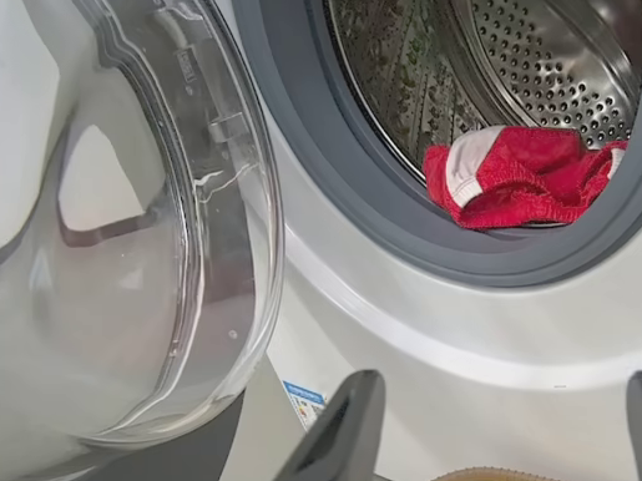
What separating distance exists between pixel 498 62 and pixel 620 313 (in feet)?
1.387

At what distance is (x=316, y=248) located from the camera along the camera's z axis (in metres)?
0.548

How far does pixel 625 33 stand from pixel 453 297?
0.372m

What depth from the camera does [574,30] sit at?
2.115 feet

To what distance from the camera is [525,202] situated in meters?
0.459

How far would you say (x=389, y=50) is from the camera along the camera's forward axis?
660mm

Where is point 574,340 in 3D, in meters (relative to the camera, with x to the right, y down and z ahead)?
(0.172, 0.069, 0.394)

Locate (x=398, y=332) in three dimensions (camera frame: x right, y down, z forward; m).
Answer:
(0.064, 0.078, 0.516)

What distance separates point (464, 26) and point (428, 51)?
0.057 metres

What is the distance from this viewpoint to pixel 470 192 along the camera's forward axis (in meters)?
0.465

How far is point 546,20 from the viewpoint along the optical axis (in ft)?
2.162

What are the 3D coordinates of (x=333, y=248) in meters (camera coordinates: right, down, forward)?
(0.011, 0.008, 0.534)

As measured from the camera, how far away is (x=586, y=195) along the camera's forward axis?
0.435 m

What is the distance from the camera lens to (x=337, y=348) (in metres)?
0.586

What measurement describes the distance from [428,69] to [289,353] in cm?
34.4

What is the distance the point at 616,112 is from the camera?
24.85 inches
